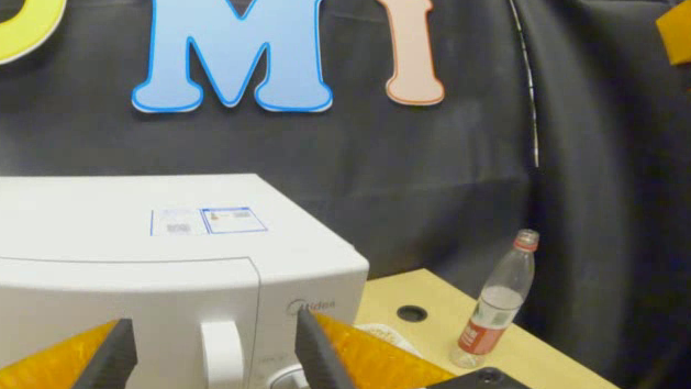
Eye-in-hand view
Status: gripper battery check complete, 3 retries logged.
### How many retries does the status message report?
3 retries

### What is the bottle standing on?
The bottle is standing on the light yellowish table.

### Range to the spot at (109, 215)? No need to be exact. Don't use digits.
twenty-four centimetres

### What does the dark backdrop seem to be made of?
It seems to be made of black fabric.

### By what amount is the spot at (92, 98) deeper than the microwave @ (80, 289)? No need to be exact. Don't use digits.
twenty-eight centimetres

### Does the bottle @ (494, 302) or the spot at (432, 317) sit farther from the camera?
the spot at (432, 317)

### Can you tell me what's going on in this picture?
A white microwave and a clear bottle with a red label sit on a light yellowish table in front of a black curtain with big colourful letters, with a gripper's orange and black fingers at the bottom edge.

